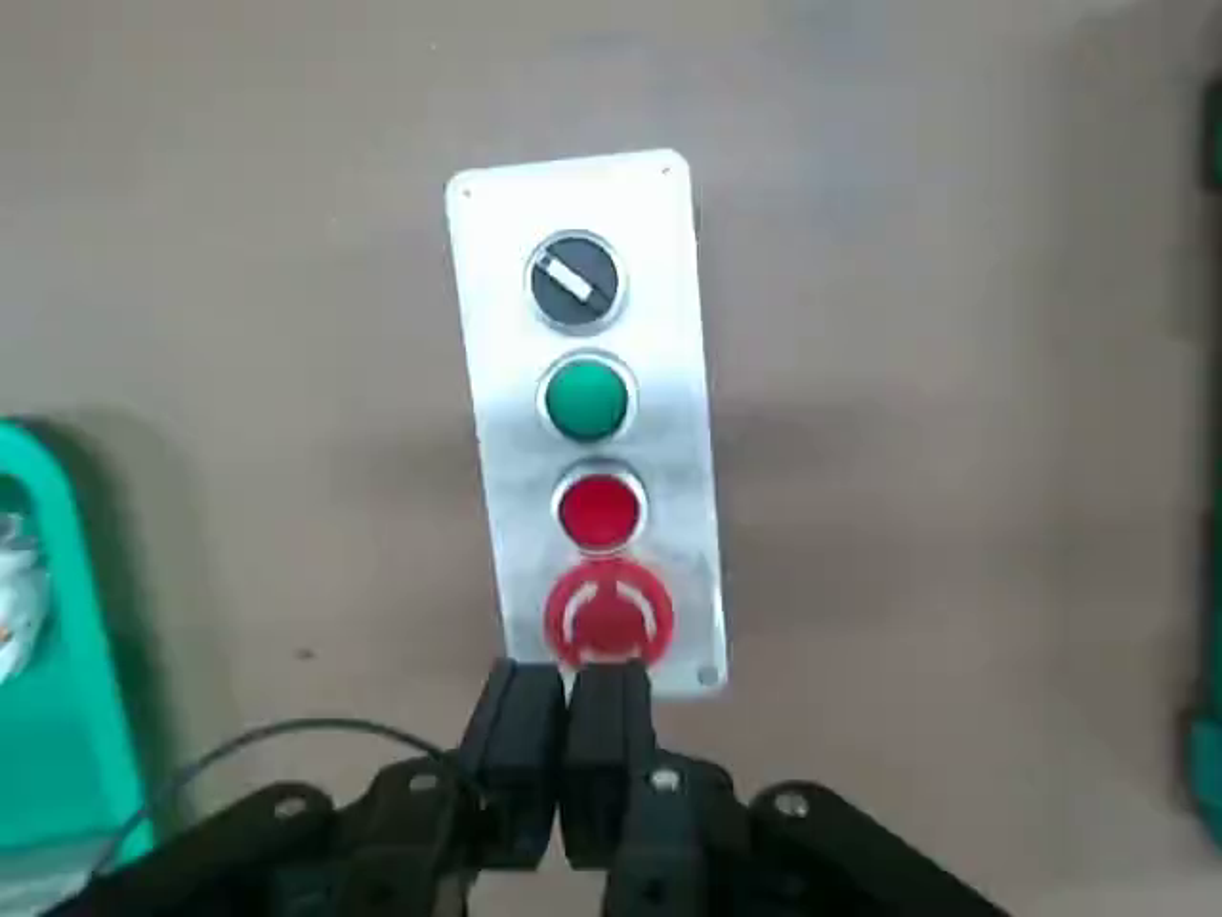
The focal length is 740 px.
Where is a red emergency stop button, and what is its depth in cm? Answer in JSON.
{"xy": [608, 612], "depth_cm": 21.4}
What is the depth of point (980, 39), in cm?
26.3
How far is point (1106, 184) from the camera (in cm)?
27.2
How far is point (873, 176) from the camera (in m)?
0.273
